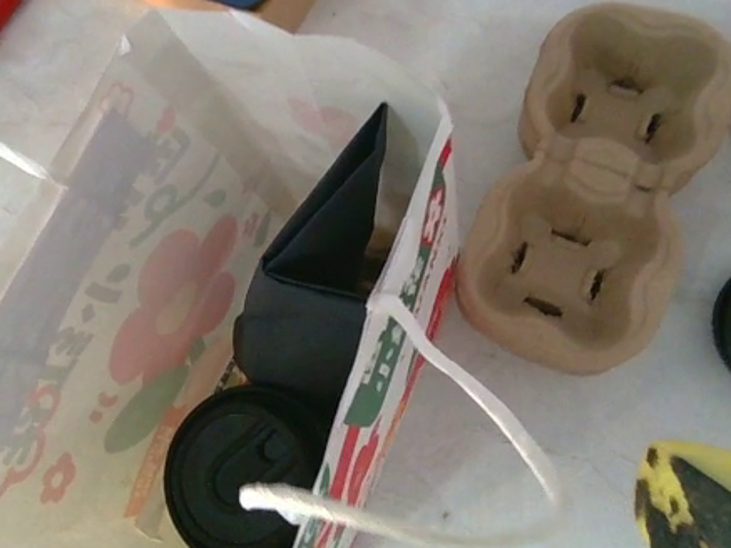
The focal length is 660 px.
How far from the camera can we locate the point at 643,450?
0.423m

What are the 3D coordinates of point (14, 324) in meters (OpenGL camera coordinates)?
(-0.129, -0.019, -0.232)

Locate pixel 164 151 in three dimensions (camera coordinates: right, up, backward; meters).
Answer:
(-0.086, 0.053, -0.273)

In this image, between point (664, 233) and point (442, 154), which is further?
point (664, 233)

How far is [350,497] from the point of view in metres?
0.246

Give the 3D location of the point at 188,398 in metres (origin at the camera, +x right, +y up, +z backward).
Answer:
(-0.107, -0.075, -0.391)

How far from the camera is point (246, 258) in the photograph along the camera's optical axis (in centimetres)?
39.3

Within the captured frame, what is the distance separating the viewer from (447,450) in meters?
0.435

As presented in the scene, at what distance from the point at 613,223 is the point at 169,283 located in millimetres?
248

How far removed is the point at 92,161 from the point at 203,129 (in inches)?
2.25

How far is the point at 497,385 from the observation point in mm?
441

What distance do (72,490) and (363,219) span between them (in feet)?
0.636

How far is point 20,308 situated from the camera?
231 millimetres

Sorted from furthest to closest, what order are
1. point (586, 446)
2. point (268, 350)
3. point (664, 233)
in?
point (586, 446), point (664, 233), point (268, 350)

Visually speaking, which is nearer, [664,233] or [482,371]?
[664,233]

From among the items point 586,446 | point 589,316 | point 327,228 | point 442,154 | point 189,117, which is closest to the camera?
point 442,154

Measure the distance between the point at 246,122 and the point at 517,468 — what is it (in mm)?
276

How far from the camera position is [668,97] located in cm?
41.6

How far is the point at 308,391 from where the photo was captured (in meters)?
0.328

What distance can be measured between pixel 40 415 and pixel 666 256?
31.6cm

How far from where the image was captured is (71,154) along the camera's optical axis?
0.228 metres

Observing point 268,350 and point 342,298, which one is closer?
point 342,298

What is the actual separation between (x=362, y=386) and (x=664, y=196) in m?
0.251
